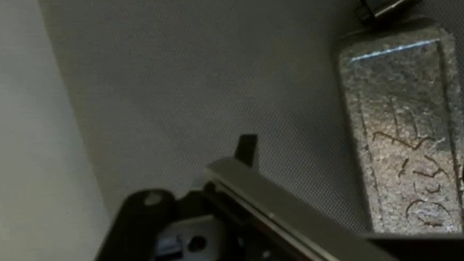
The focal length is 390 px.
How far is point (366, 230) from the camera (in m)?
0.224
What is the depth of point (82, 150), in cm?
22.4
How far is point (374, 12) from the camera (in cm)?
17.4
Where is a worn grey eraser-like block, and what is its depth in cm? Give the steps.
Location: (397, 64)
Edges: (353, 138), (463, 125)
Size in pixels = √((463 − 353)² + (138 − 125)²) = 111 px
Real size ≈ 4.8 cm
Depth = focal length × real size / size in pixels = 390 × 4.8 / 111 = 16.9 cm
